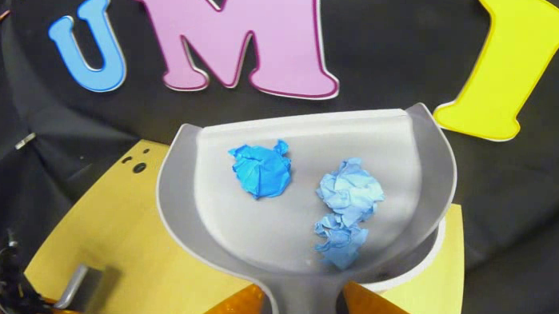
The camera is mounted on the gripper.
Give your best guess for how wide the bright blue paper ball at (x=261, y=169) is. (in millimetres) 42 millimetres
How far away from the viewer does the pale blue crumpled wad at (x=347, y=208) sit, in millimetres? 164 millimetres
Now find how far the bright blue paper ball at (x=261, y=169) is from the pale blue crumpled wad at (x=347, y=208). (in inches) 2.7 inches
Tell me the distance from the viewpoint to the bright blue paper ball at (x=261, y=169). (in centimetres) 18.3 centimetres
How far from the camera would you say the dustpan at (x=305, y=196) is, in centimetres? 17.6 centimetres
